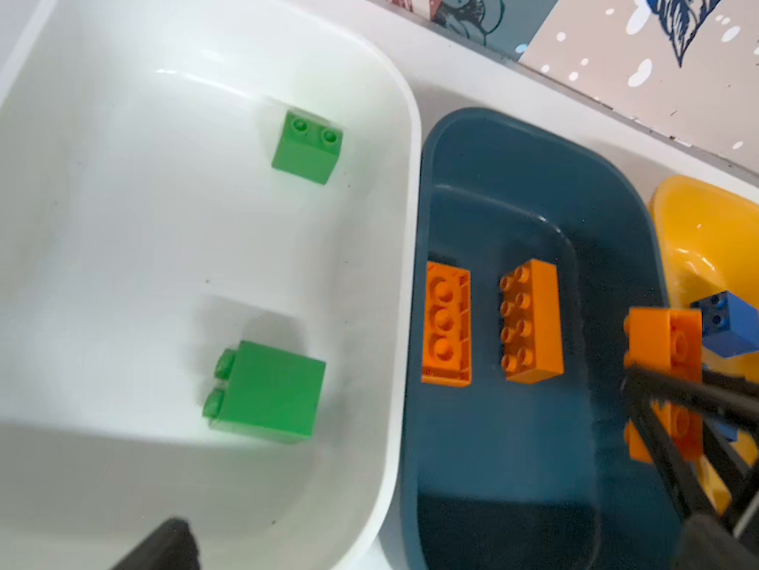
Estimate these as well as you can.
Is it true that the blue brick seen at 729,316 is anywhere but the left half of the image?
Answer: yes
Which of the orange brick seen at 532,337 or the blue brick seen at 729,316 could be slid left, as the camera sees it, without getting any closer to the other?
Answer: the orange brick
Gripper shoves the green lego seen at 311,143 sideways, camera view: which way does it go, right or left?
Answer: left
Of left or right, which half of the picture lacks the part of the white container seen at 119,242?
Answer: right
